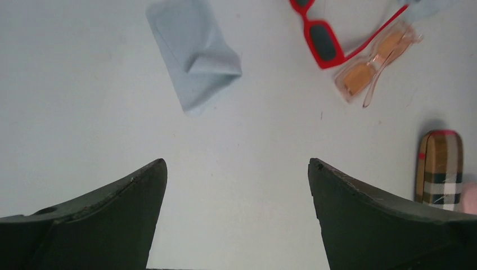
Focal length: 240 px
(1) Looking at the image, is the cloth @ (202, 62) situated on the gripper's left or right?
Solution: To reach the cloth @ (202, 62), the hand has to go left.
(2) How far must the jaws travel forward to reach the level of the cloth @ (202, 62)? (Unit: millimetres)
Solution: The forward offset of the cloth @ (202, 62) from the gripper's fingertips along the gripper's pointing direction is 173 millimetres.
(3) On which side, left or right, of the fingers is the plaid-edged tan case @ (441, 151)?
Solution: Relative to the gripper, the plaid-edged tan case @ (441, 151) is on the right.
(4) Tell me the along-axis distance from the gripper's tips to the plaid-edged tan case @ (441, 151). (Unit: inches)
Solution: The approach depth from the fingertips to the plaid-edged tan case @ (441, 151) is about 5.3 inches.
